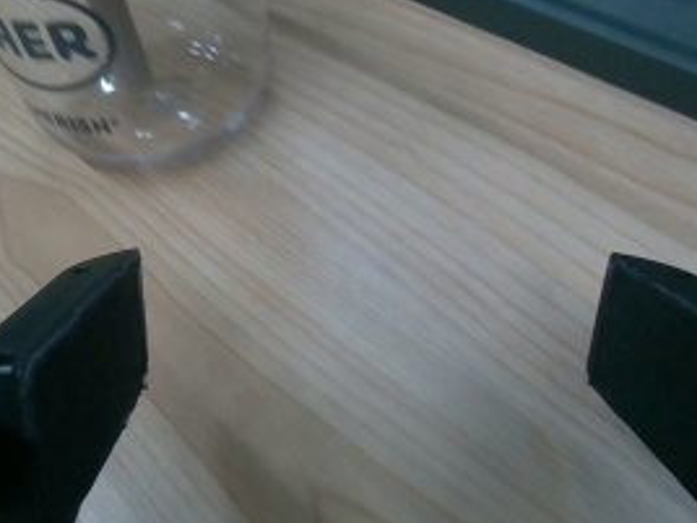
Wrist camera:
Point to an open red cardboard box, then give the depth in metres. Not in frame
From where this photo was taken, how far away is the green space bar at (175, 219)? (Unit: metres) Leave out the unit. Not found
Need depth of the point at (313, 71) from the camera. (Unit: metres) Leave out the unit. 0.180
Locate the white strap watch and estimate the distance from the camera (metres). White strap watch not found
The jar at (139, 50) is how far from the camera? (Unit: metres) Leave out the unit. 0.122
